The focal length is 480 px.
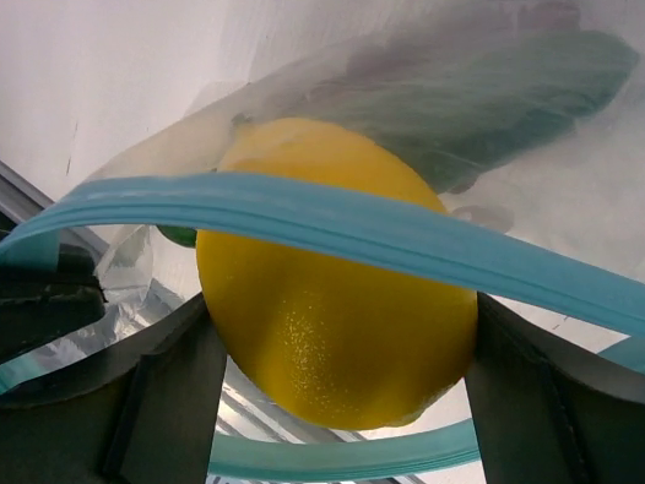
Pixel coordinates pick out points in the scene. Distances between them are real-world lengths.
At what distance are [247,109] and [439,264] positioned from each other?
23.9cm

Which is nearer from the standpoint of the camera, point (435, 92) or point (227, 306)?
point (227, 306)

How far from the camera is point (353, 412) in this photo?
0.364 ft

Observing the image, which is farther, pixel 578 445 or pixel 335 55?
pixel 335 55

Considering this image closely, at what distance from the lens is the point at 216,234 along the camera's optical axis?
0.113 meters

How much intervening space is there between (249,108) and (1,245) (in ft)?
0.723

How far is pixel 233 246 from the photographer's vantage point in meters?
0.109

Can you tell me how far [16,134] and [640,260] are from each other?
46.2cm

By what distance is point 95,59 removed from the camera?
0.341 meters

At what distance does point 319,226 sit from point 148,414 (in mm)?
46

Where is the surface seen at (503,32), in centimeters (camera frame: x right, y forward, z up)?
(8.4, 21.6, 9.8)

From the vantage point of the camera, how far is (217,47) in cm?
29.1

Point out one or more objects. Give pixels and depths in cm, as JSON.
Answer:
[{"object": "yellow lemon", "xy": [320, 337], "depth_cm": 10.6}, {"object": "cucumber", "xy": [504, 98], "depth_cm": 22.3}]

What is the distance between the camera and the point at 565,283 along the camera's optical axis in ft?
0.258

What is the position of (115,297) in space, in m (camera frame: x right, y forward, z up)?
(-0.170, 0.406, -0.045)

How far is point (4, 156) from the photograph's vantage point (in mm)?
430

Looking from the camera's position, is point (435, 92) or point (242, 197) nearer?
point (242, 197)

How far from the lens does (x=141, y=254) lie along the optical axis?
0.383m
